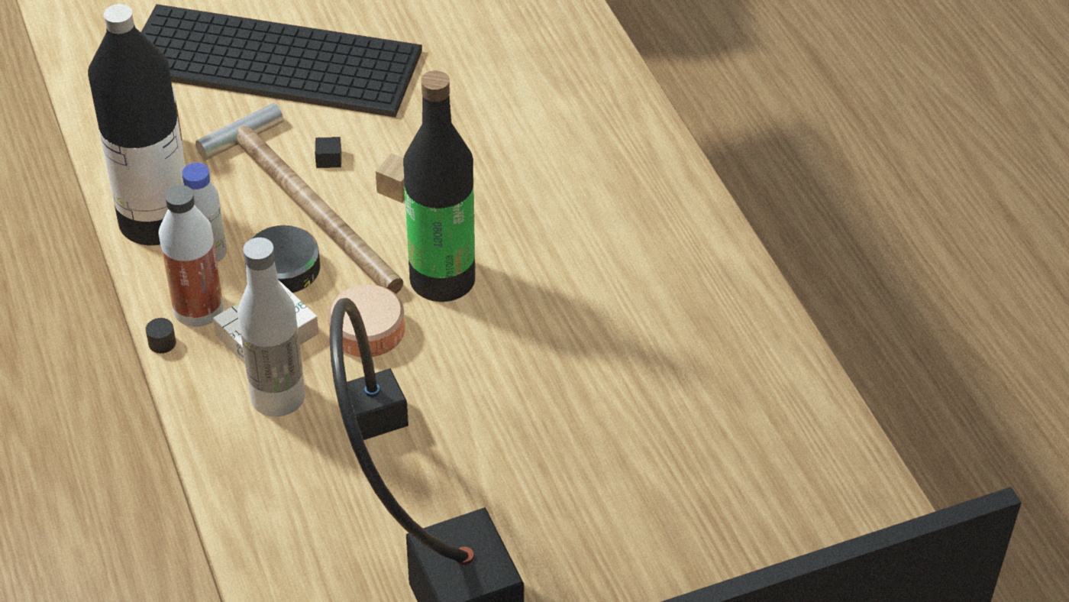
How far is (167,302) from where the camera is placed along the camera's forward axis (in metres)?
2.302

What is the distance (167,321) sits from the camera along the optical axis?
7.373 ft

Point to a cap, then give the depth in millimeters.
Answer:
(160,335), 2233 millimeters

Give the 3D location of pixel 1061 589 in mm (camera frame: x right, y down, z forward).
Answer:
(766, 419, 2941)

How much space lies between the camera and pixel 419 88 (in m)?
2.551

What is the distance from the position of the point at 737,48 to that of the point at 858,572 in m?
1.964

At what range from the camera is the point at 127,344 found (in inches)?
127.71

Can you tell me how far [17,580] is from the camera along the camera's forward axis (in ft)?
9.631

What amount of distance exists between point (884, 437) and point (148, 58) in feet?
2.931

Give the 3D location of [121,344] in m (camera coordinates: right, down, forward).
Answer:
(-0.661, 0.069, 3.245)

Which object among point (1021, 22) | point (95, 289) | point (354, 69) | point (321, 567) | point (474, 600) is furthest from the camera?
point (1021, 22)

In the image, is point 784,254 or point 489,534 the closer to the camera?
point 489,534

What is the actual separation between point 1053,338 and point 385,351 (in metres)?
1.434

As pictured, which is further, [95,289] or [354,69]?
[95,289]

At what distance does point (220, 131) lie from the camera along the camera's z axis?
245.6cm

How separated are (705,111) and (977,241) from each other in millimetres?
546

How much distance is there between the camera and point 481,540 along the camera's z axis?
197.3 centimetres

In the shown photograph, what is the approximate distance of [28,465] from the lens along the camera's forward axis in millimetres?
3078
